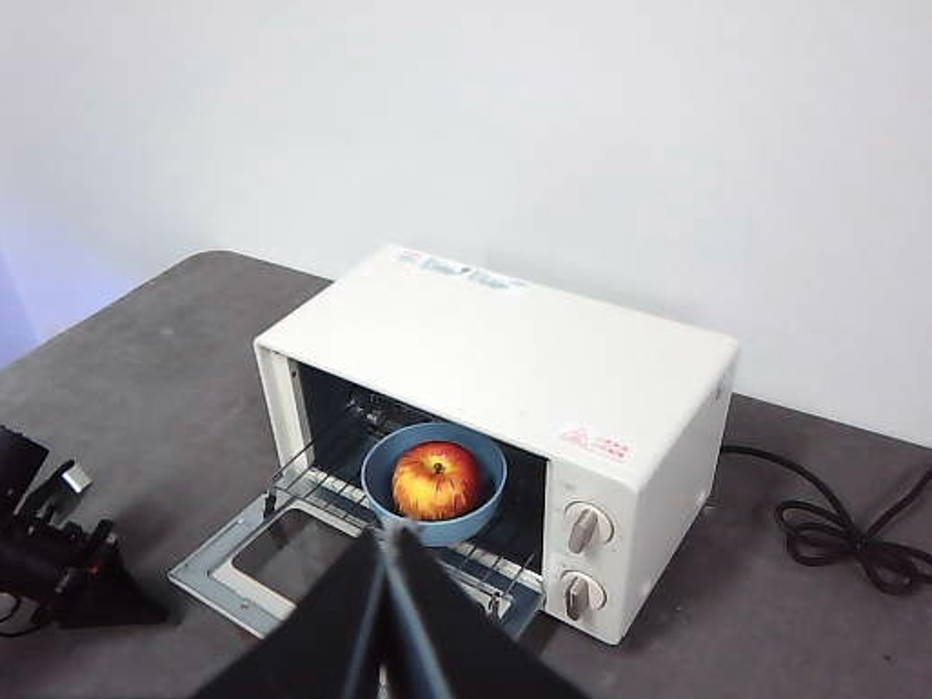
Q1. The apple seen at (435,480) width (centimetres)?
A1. 7.1 centimetres

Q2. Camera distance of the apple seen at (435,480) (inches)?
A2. 25.4 inches

